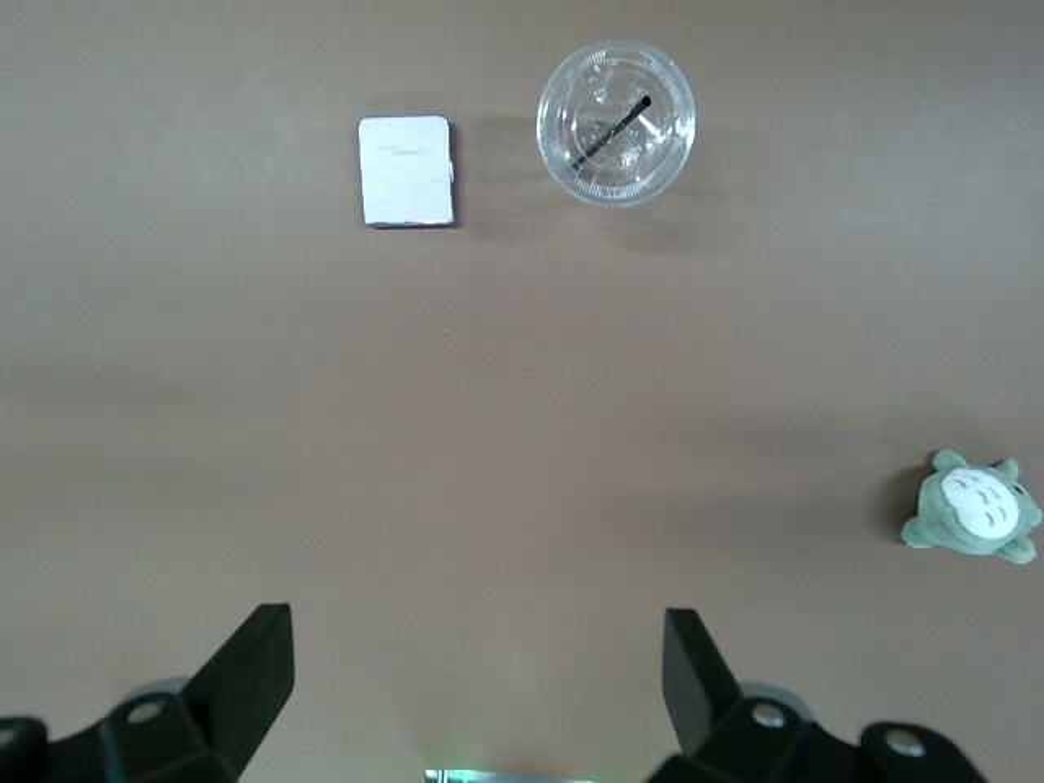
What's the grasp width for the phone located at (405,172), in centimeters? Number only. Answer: 8
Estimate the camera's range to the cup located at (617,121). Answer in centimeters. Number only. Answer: 39
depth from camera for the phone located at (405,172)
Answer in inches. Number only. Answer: 20
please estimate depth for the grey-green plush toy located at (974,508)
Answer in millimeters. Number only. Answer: 515
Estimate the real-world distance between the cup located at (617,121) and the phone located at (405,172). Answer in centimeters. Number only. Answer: 20
